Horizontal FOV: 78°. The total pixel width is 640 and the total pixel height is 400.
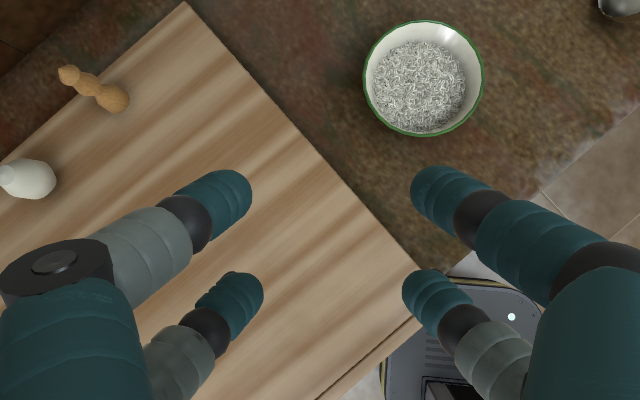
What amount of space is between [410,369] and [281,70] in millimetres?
937

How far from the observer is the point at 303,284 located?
1.620 feet

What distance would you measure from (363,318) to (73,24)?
0.563 m

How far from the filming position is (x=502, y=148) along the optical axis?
50.8 centimetres

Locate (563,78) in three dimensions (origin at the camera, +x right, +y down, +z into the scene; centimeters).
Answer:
(31.1, -15.5, 50.8)

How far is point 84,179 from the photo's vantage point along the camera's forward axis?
521 mm

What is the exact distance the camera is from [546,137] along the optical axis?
1.657 ft

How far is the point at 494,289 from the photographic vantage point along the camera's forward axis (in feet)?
3.701

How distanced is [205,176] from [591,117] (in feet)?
1.807

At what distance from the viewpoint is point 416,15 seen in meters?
0.526

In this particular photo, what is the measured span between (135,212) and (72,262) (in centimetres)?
2.1

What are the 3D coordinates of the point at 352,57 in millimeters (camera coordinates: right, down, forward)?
(43, -189, 528)

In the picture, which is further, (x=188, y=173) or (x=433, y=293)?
(x=188, y=173)

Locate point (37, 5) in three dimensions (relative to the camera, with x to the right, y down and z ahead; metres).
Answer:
(-0.363, -0.250, 0.511)

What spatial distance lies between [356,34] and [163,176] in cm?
31.5

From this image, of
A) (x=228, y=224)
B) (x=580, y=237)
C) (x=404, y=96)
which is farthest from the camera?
(x=404, y=96)

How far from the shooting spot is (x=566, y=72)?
509mm

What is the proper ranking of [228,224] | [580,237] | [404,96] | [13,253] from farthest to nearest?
1. [13,253]
2. [404,96]
3. [228,224]
4. [580,237]

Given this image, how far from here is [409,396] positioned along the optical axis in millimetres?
1124

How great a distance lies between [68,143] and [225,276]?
1.660 feet

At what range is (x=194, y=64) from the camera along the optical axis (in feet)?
1.711

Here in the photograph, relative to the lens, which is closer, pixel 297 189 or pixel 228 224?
pixel 228 224

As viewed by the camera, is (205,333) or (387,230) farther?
(387,230)
